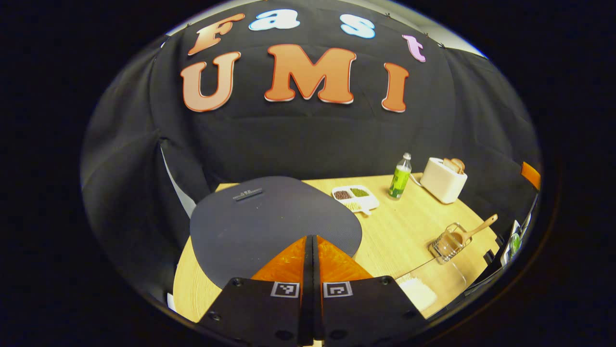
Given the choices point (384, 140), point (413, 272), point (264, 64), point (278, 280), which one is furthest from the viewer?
point (384, 140)

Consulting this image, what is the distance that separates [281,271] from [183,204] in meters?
0.99

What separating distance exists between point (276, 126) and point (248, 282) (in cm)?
62.5

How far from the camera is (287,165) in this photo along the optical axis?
718 millimetres

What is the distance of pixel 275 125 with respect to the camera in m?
0.60

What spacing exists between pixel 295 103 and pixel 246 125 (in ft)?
0.75

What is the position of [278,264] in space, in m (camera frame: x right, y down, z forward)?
(-0.022, 0.076, 0.096)

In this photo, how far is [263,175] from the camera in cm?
73.4

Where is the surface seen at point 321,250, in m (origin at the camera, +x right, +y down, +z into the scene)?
(0.012, 0.073, 0.118)

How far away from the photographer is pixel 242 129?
59.3cm

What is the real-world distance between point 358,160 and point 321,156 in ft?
0.63

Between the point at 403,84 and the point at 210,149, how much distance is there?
1022 millimetres

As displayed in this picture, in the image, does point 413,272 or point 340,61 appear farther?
point 340,61

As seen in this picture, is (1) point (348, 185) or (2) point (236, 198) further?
(1) point (348, 185)

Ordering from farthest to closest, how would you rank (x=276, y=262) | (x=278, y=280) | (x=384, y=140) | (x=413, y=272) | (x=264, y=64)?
(x=384, y=140)
(x=264, y=64)
(x=413, y=272)
(x=276, y=262)
(x=278, y=280)

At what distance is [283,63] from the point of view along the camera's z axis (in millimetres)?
439

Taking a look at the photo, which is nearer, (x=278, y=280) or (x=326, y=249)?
(x=278, y=280)

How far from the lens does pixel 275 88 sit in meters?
0.50

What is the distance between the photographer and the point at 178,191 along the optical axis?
67.7 centimetres

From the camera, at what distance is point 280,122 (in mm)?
593

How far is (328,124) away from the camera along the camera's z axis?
0.62 metres

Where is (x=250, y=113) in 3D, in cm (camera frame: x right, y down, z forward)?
(-23.9, -29.1, 55.6)

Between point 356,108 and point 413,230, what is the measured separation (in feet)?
1.93
